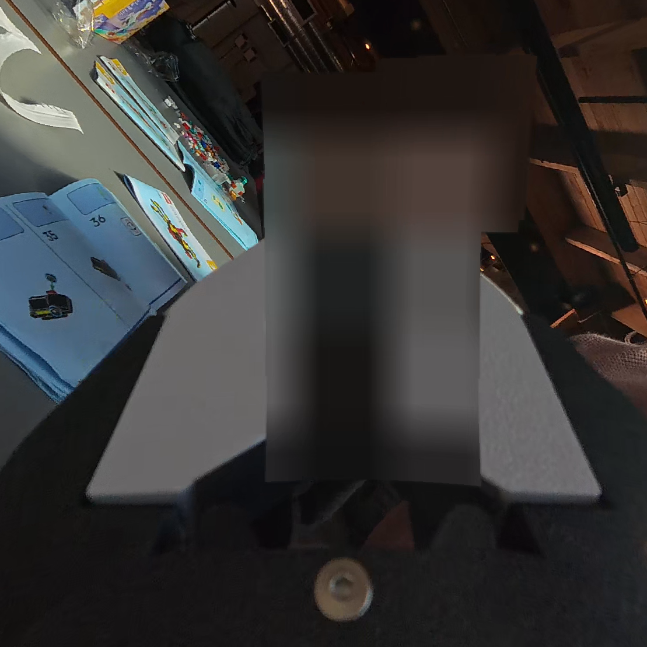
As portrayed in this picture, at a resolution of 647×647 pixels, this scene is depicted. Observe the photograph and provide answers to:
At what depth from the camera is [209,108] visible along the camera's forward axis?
138.8 centimetres

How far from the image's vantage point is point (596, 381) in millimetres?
78

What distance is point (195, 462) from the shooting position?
0.070 metres

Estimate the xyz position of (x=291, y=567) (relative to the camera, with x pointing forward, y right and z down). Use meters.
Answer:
(0.055, -0.003, 0.026)

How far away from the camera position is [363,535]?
376mm

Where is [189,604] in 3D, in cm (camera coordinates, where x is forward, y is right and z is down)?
(5.3, -1.3, 2.8)

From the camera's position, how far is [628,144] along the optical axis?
3.922 metres

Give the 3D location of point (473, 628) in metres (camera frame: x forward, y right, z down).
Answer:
(0.050, 0.015, 0.030)

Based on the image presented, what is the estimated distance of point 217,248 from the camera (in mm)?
648

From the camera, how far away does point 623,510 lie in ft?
0.204

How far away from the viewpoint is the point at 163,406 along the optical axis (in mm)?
78

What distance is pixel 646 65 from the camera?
3163 millimetres
